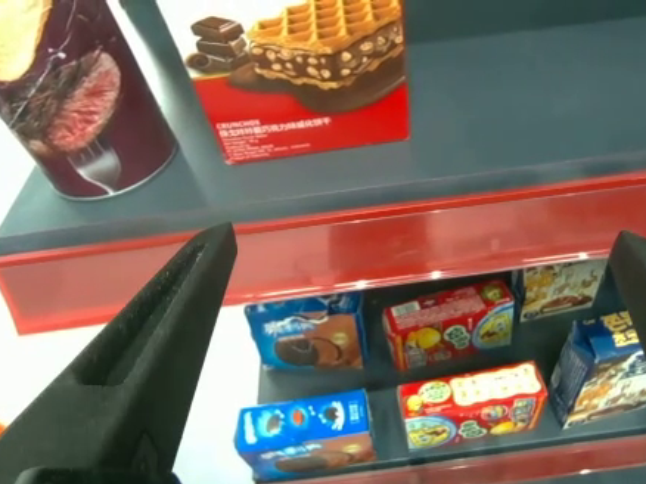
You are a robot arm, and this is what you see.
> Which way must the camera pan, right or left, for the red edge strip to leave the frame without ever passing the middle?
left
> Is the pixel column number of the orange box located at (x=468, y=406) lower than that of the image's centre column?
no
